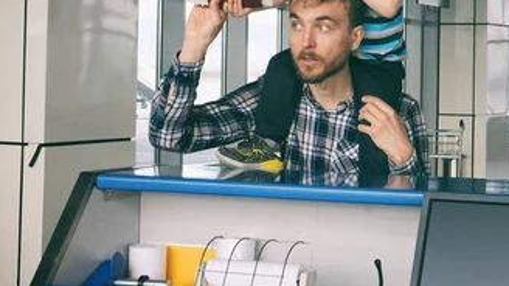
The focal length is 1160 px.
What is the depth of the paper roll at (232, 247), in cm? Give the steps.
Opposite edges: (212, 246), (256, 248)
True size ≈ 12.9 cm
Apparent size = √((256 − 212)² + (248 − 246)²) = 44 px
Distance = focal length × true size / apparent size = 1160 × 12.9 / 44 = 340.1 cm
